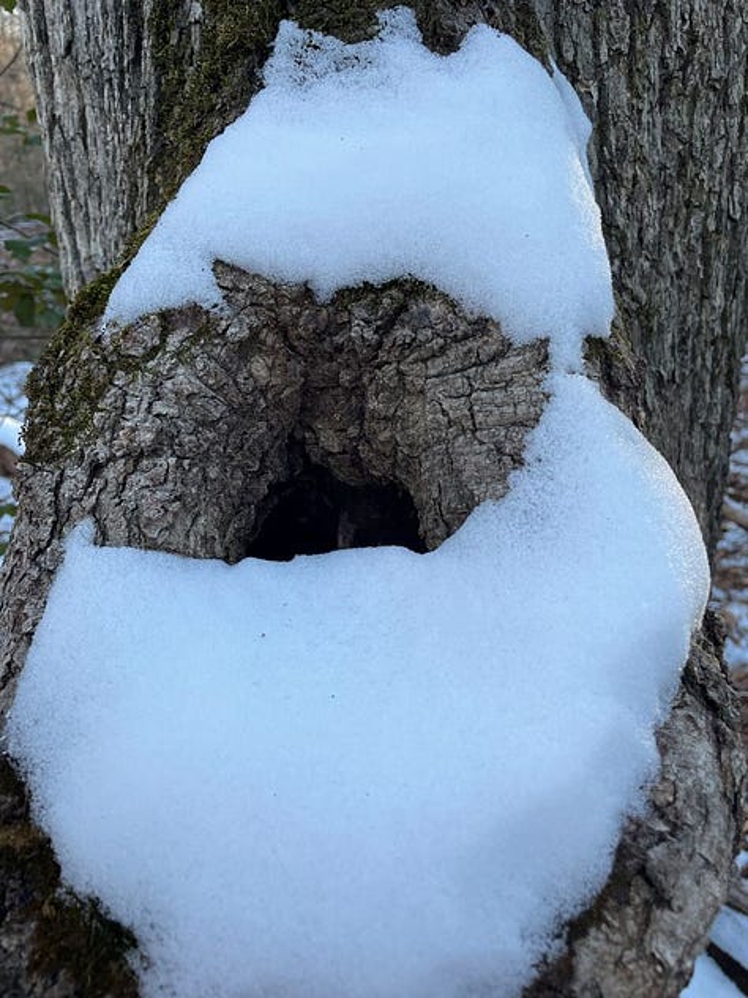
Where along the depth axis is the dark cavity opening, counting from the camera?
It's about 79.9 centimetres away.
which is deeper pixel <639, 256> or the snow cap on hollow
That's pixel <639, 256>.
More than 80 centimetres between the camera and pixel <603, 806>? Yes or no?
no
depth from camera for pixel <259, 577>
It's about 65.2 centimetres away.
